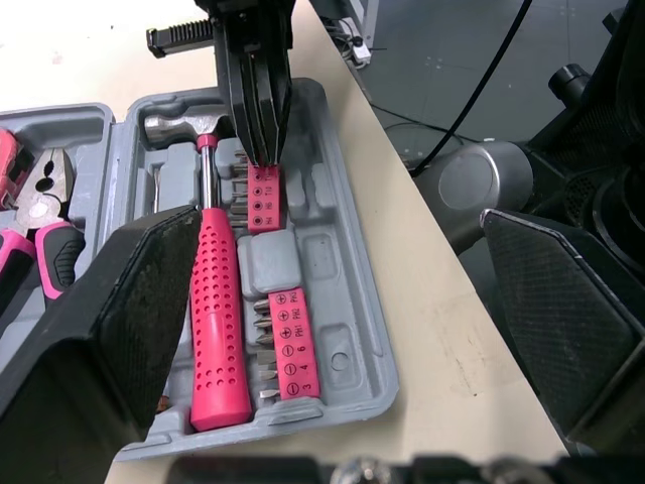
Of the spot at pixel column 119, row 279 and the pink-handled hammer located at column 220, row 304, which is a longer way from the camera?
the pink-handled hammer located at column 220, row 304
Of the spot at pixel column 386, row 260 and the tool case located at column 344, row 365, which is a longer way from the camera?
the spot at pixel column 386, row 260
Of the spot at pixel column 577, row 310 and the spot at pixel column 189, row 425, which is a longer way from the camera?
the spot at pixel column 189, row 425
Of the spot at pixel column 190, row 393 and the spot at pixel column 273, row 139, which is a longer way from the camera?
the spot at pixel column 273, row 139
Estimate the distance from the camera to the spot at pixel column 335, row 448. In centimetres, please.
15.4cm
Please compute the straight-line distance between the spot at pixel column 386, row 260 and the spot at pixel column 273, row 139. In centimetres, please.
8.3cm
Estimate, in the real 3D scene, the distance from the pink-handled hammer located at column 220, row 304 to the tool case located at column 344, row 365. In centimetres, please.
6.0cm
